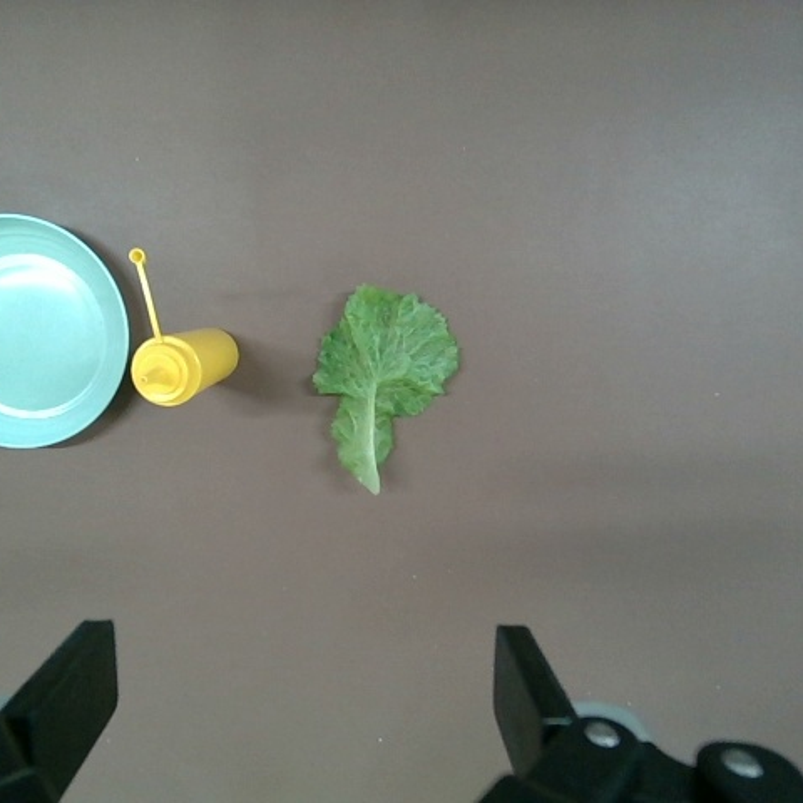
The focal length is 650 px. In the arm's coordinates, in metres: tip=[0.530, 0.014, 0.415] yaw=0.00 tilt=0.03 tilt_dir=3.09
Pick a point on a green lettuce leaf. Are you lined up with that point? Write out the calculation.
Green lettuce leaf: at (388, 358)
Spot straight below the gripper: (349, 420)
Gap right in the image ≈ 0.035 m
Gap up in the image ≈ 0.053 m
Image right, in the arm's axes = (cos(yaw), sin(yaw)) = (cos(0.00), sin(0.00)) = (1.000, 0.000)
Image up, in the arm's axes = (-sin(yaw), cos(yaw)) = (0.000, 1.000)
Move = gap right × image right + gap up × image up = 0.035 × (1.000, 0.000) + 0.053 × (0.000, 1.000) = (0.035, 0.053) m
Goal = tip + move = (0.530, 0.014) + (0.035, 0.053) = (0.565, 0.067) m
Length of the move = √(0.035² + 0.053²) = 0.064 m
Lined up (within 0.02 m)? 0.064 ≥ 0.02, so no
